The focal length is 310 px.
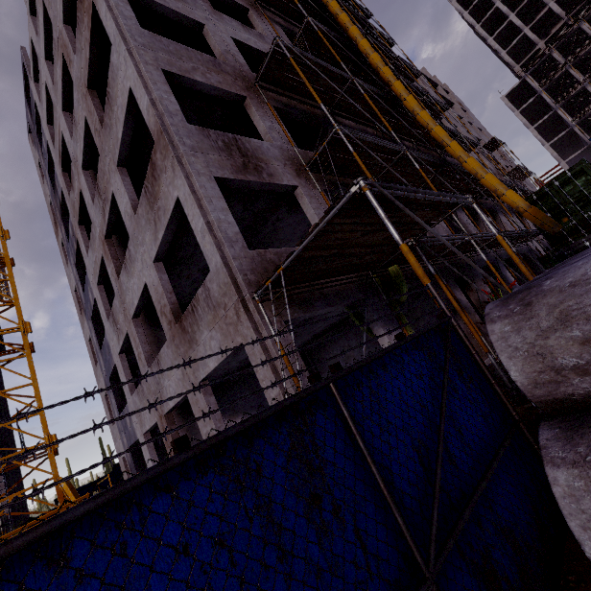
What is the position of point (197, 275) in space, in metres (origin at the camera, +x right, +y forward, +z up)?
(-4.06, 12.55, 0.80)

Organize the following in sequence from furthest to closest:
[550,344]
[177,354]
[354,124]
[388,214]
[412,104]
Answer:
1. [354,124]
2. [412,104]
3. [177,354]
4. [388,214]
5. [550,344]

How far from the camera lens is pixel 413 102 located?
13.4 metres

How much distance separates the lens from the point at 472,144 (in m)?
21.0

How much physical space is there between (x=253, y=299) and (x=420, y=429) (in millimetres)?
4460

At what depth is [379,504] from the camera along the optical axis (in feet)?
5.71

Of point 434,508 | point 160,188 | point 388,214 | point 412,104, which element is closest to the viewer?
point 434,508

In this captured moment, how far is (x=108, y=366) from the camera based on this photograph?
56.0 ft

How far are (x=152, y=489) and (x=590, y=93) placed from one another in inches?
3031

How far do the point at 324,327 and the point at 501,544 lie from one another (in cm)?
1123

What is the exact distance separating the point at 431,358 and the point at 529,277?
4822 millimetres

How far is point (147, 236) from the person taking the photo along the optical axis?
9.45 meters

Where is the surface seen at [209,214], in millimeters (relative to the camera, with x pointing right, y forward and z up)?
(-1924, 6825, 1804)

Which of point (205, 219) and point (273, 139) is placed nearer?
point (205, 219)

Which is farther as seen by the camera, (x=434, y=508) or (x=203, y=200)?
(x=203, y=200)

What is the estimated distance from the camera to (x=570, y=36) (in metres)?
49.2

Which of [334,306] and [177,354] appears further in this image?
[177,354]

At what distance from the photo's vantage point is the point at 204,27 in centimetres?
1164

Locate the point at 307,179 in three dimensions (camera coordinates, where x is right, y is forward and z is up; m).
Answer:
(0.37, 9.91, 3.72)

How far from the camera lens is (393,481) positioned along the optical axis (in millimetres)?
1873

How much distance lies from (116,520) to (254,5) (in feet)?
72.0

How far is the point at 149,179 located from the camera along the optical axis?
8628 mm

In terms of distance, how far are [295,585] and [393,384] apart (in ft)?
4.49
